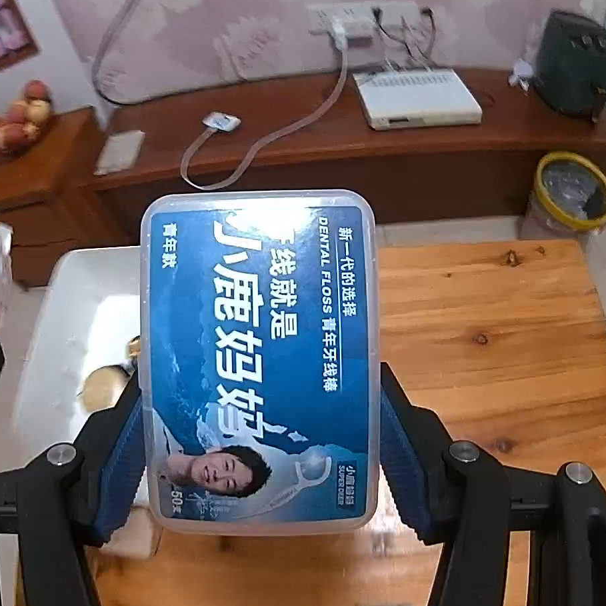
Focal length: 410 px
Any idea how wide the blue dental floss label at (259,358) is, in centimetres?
5.0 cm.

